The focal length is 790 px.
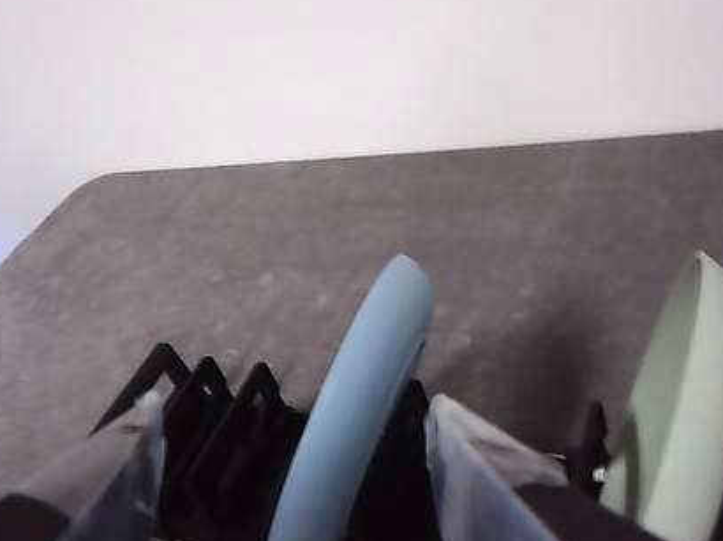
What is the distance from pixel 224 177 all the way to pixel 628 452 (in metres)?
0.636

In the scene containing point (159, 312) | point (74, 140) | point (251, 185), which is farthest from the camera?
point (74, 140)

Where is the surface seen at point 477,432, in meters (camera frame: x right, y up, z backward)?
(0.017, -0.024, -0.119)

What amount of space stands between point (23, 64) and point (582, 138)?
703 mm

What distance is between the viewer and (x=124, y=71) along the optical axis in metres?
0.950

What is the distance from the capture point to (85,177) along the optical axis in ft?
3.689

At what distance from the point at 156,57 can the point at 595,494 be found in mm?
700

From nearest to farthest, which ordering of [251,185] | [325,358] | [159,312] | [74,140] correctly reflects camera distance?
1. [325,358]
2. [159,312]
3. [251,185]
4. [74,140]

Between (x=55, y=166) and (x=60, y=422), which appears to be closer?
(x=60, y=422)

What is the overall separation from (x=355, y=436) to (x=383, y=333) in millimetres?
50

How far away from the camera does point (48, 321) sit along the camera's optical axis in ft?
2.772

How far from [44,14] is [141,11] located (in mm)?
148

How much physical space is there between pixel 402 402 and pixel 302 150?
500 millimetres

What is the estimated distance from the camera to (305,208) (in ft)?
2.776

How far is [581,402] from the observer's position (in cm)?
54.5

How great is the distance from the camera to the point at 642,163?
0.713 metres

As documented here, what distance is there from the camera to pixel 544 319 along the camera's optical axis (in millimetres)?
612

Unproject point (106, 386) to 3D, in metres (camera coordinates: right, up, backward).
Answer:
(-0.237, -0.108, -0.724)

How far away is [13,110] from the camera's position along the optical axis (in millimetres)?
1076

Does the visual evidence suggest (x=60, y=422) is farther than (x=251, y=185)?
No

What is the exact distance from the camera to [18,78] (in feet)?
3.378

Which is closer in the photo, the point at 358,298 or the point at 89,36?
the point at 358,298

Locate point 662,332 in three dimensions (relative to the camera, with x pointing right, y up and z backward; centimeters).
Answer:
(16.3, -3.4, -44.9)
